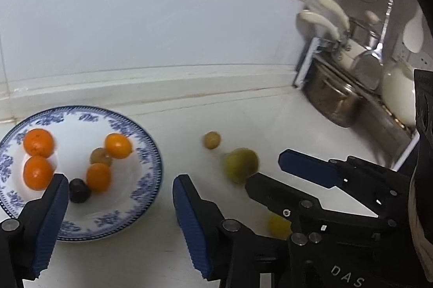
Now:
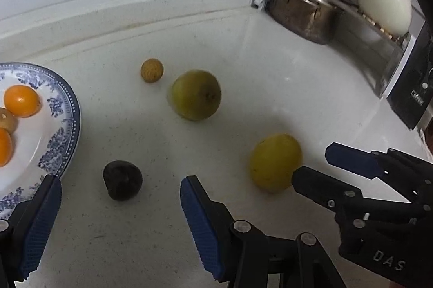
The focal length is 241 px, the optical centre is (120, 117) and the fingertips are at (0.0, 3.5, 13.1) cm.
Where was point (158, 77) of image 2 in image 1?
[215, 146]
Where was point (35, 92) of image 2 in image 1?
[127, 140]
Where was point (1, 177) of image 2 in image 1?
[99, 200]
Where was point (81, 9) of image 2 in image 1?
[164, 76]
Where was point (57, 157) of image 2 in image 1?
[146, 194]
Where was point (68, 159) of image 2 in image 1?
[154, 197]
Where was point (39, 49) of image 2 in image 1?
[125, 101]
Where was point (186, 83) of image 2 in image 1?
[238, 158]
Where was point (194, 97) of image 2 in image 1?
[241, 167]
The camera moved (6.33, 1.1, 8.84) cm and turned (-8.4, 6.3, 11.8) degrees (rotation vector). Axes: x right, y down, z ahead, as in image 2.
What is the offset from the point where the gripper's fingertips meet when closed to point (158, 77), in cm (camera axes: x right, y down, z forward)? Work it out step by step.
Same point in image 1: (215, 146)
Lens distortion: too large to triangulate
Estimated depth: about 26.3 cm
Right of the camera = (x - centre x) * depth / focal length = (158 - 120) * 26.3 / 241 = 4.1 cm
Down from the camera = (y - centre y) * depth / focal length = (77 - 117) * 26.3 / 241 = -4.4 cm
From the fingertips = (right, down, depth) - fingertips = (4.1, -4.4, 26.3) - (0.0, 3.5, 13.1) = (4.1, -7.9, 13.2) cm
Is that point where the fingertips would close? no
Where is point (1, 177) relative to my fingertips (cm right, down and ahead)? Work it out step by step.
Same point in image 1: (99, 200)
Lens distortion: too large to triangulate
Estimated depth: about 18.0 cm
Right of the camera: about -10.0 cm
Down from the camera: about 5.0 cm
From the fingertips = (right, down, depth) - fingertips = (-10.0, 5.0, 18.0) - (0.0, 3.5, 13.1) = (-10.0, 1.5, 4.9) cm
Is that point where the fingertips would close? no
